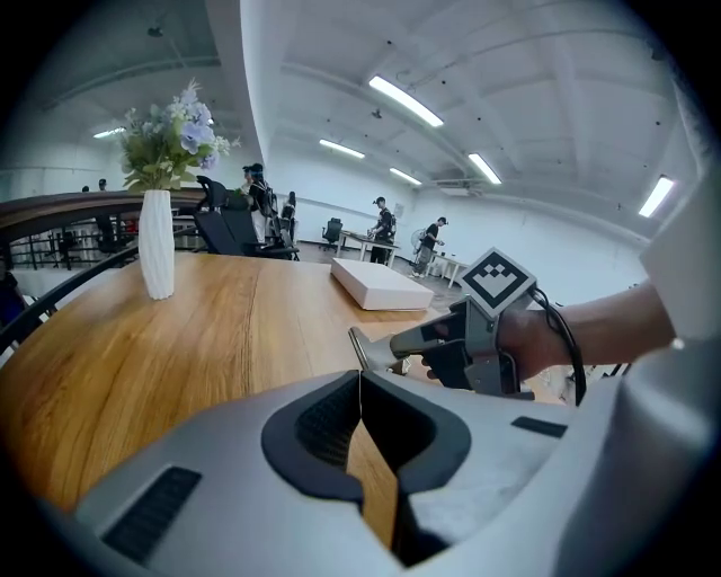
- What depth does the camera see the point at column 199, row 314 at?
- The depth of the point at column 199, row 314 is 23.8 cm.
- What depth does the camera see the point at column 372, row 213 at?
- The depth of the point at column 372, row 213 is 588.3 cm.
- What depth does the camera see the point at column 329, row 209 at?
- The depth of the point at column 329, row 209 is 536.0 cm.
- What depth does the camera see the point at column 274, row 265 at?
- The depth of the point at column 274, row 265 is 59.1 cm.
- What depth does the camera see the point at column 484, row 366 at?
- The depth of the point at column 484, row 366 is 14.1 cm.
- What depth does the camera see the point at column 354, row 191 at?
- The depth of the point at column 354, row 191 is 531.0 cm.
